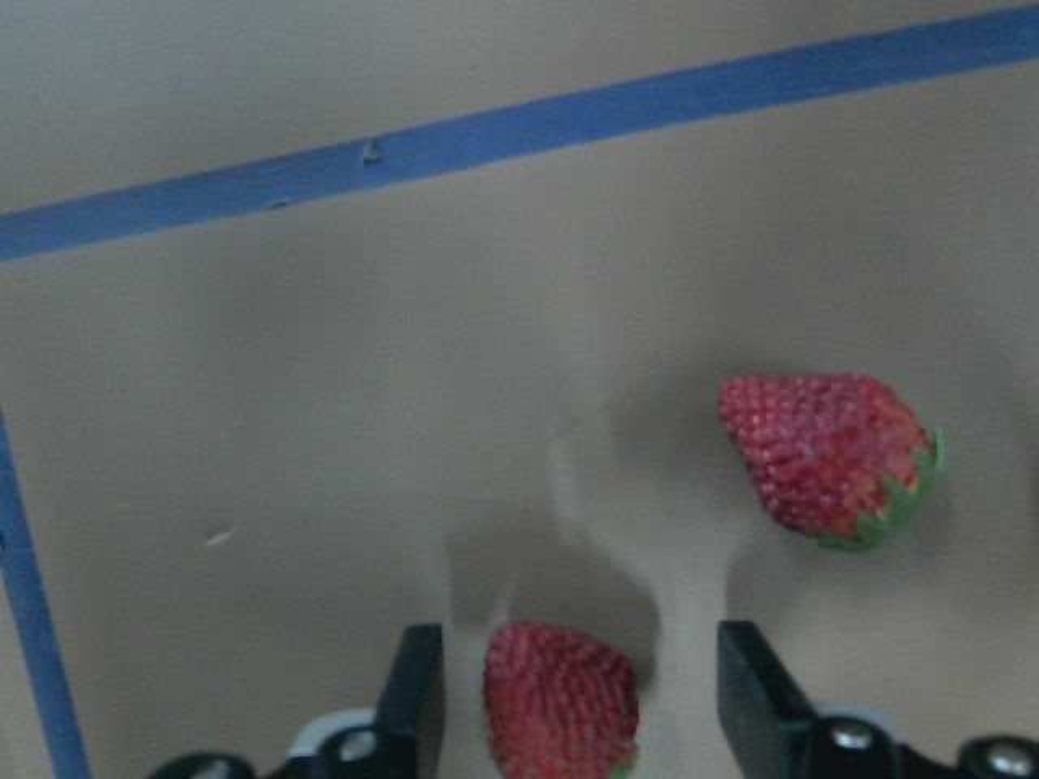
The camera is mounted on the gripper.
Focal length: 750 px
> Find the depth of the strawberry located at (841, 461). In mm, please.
about 123 millimeters
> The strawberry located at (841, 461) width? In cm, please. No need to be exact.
about 3 centimeters
